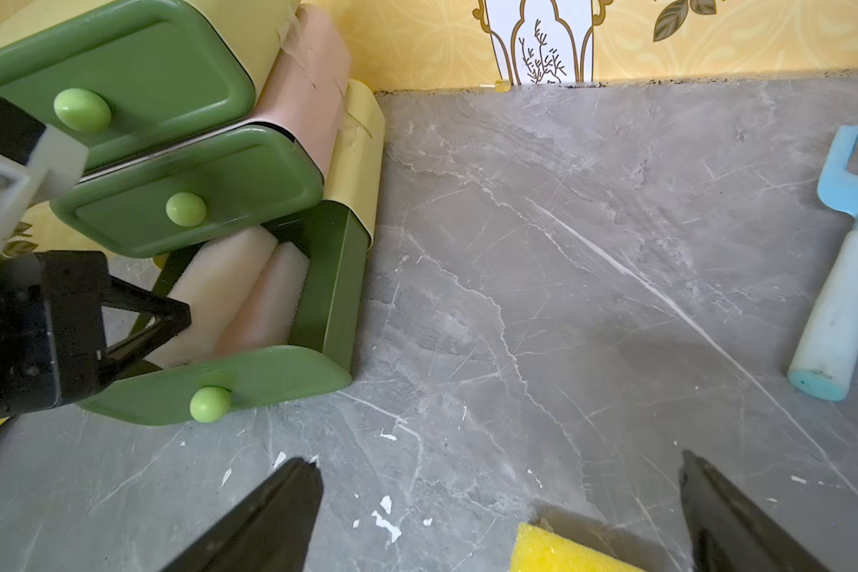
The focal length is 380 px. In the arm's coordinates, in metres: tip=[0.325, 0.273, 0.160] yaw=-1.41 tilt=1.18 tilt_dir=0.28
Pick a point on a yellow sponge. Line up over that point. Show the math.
Yellow sponge: pixel (580, 566)
Where the gripper would land: (561, 545)
Gap right in the image ≈ 0.008 m
Gap up in the image ≈ -0.008 m
Image right, in the arm's axes = (cos(yaw), sin(yaw)) = (cos(-1.41), sin(-1.41)) = (0.160, -0.987)
Image up, in the arm's axes = (-sin(yaw), cos(yaw)) = (0.987, 0.160)
Move = gap right × image right + gap up × image up = 0.008 × (0.160, -0.987) + (-0.008) × (0.987, 0.160) = (-0.007, -0.009) m
New position = tip + move = (0.325, 0.273) + (-0.007, -0.009) = (0.318, 0.264) m
Length of the move = √((-0.007)² + (-0.009)²) = 0.011 m
Lined up before moving (within 0.02 m)? 0.011 < 0.02, so yes
